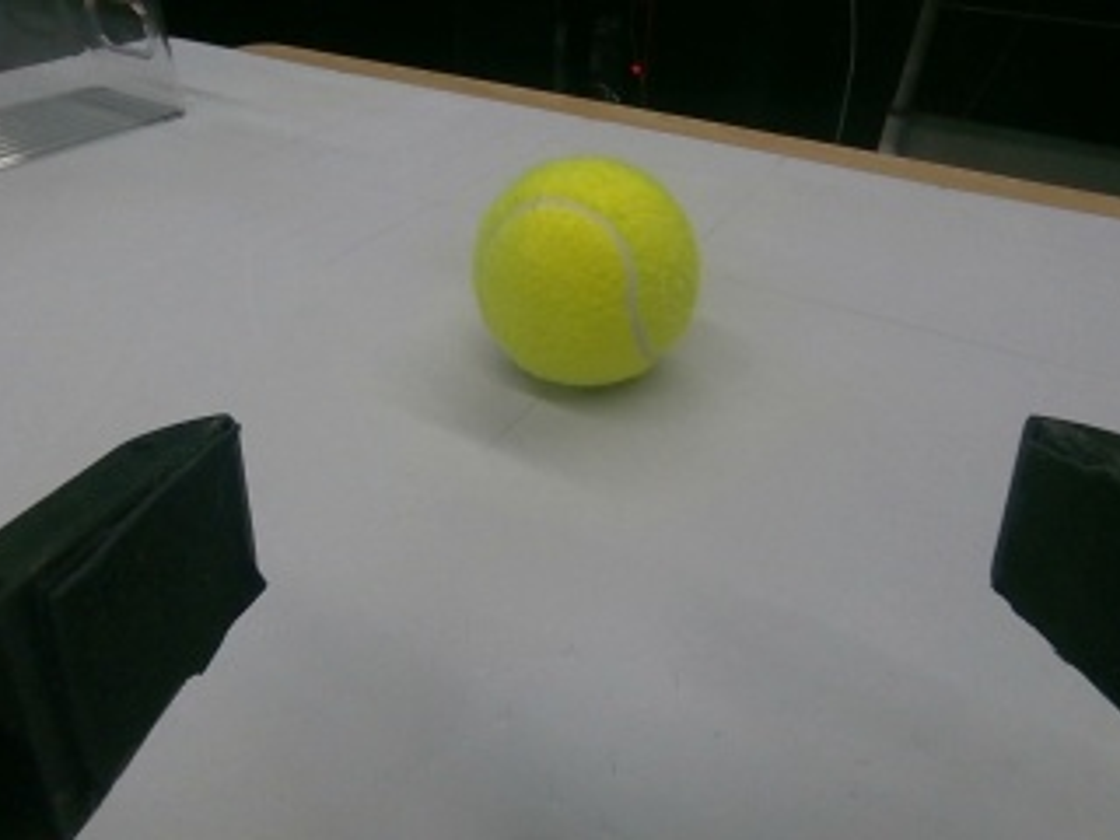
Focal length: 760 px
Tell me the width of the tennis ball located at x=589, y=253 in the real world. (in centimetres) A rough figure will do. About 6 centimetres, judging by the image.
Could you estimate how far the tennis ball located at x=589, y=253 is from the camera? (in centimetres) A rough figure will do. The depth is 20 centimetres.
